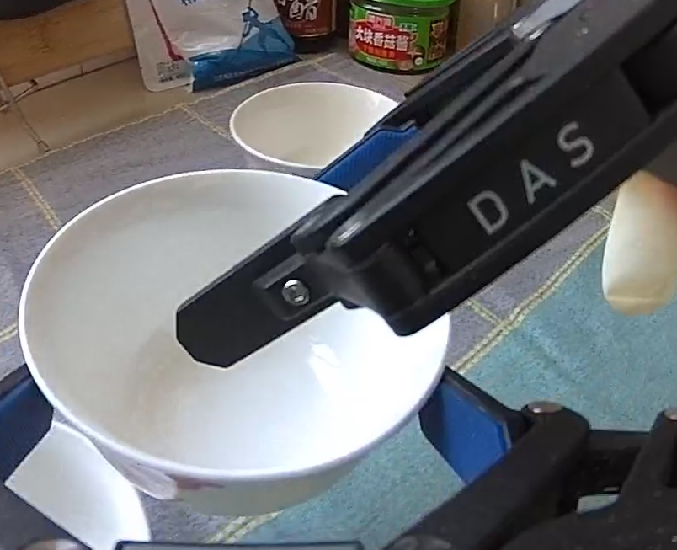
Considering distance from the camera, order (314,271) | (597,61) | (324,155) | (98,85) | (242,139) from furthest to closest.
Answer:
1. (98,85)
2. (324,155)
3. (242,139)
4. (314,271)
5. (597,61)

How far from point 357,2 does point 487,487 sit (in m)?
0.546

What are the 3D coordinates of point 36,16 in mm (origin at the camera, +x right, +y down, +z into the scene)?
(-221, -192, 400)

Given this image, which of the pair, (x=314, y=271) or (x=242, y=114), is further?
(x=242, y=114)

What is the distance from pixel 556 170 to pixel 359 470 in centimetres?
19.7

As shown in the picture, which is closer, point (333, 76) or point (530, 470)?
point (530, 470)

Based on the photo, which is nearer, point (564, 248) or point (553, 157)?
point (553, 157)

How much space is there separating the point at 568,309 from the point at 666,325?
64mm

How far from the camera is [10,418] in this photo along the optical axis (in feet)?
0.353

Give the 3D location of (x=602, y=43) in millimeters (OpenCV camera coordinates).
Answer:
(38, -31, 79)

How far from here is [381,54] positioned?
0.561 metres

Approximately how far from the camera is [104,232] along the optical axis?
16.8 cm

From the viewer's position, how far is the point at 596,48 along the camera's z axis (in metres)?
0.079

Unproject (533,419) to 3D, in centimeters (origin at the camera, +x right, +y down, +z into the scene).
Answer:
(3.4, 2.5, 10.4)

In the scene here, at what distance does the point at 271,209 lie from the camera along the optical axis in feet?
0.612

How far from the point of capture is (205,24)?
507 millimetres

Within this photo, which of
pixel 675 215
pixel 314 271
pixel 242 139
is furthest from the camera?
pixel 242 139

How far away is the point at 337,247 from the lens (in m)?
0.095

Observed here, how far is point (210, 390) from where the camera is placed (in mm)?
166

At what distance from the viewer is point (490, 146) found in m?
0.085

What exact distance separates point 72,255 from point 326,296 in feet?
0.269

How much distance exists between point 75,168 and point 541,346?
0.328 metres

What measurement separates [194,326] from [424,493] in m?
0.164
